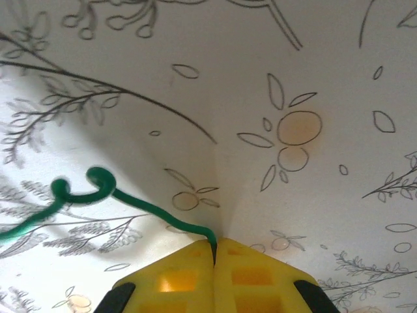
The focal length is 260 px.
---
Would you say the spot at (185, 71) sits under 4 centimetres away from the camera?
no
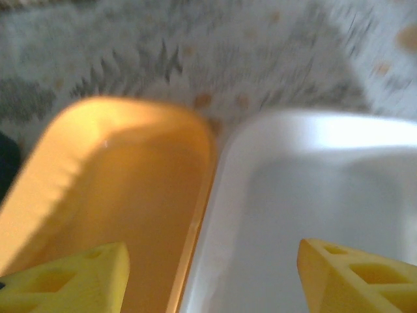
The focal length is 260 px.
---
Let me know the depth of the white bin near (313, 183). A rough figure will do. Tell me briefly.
22 centimetres.
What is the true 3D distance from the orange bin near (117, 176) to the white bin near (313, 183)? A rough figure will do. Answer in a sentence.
I get 19 centimetres.
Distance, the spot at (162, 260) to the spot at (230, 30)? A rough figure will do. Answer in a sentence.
The distance is about 28 centimetres.
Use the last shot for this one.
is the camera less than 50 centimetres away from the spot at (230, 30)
yes
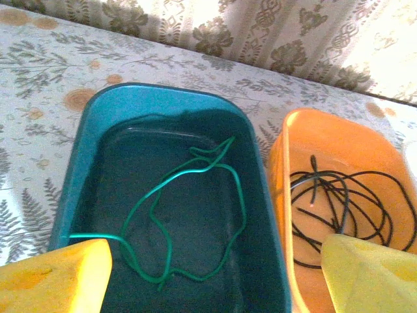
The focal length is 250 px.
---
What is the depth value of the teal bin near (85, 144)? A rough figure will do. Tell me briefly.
About 21 centimetres from the camera.
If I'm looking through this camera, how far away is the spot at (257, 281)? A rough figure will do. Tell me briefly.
21 centimetres, roughly.
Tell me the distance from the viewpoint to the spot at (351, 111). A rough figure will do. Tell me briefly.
Somewhere near 45 centimetres.
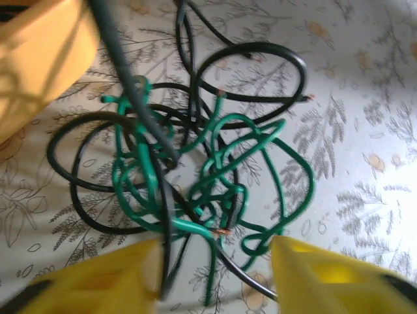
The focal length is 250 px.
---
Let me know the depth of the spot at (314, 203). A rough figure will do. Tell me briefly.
Approximately 16 centimetres.
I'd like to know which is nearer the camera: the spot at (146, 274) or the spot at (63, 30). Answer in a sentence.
The spot at (146, 274) is in front.
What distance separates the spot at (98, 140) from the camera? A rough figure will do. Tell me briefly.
Somewhere near 14 centimetres.
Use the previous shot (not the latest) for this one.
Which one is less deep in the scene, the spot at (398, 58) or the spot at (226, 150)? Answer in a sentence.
The closer one is the spot at (226, 150).
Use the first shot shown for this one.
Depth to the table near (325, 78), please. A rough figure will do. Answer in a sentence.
It's about 7 centimetres away.
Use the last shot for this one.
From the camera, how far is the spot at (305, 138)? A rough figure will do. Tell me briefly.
Roughly 17 centimetres.
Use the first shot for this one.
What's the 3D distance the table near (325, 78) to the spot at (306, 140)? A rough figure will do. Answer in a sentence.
It's about 2 centimetres.
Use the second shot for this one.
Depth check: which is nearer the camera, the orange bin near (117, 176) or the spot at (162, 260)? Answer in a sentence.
That's the spot at (162, 260).
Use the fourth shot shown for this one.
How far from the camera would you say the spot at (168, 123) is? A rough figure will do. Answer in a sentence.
I'd say 15 centimetres.
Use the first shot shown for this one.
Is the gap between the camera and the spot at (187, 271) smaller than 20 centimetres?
yes
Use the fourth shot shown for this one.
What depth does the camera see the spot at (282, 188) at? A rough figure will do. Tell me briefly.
16 centimetres, roughly.
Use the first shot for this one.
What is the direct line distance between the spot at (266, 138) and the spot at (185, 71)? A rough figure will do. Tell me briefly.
Roughly 3 centimetres.
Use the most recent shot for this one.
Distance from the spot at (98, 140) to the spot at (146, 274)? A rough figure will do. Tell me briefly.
Around 10 centimetres.
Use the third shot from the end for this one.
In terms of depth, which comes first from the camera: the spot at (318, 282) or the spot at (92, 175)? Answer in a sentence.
The spot at (318, 282) is nearer.
